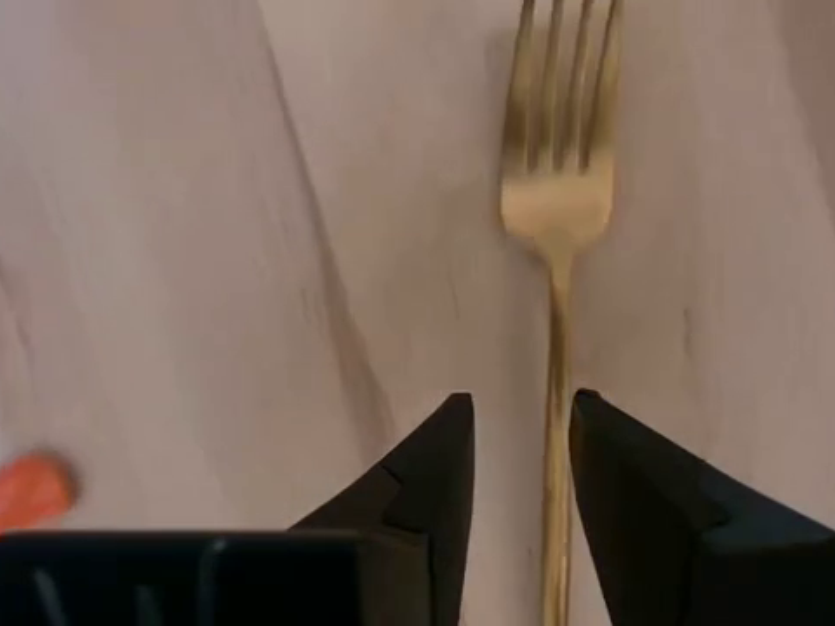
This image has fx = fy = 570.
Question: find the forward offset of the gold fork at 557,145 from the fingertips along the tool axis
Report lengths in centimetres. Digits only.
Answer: 4.2

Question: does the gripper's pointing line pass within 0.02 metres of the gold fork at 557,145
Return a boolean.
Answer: False

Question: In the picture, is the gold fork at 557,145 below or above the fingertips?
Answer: Above

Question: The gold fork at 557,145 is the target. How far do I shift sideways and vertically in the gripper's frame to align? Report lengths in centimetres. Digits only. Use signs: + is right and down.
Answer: [0.9, -4.7]

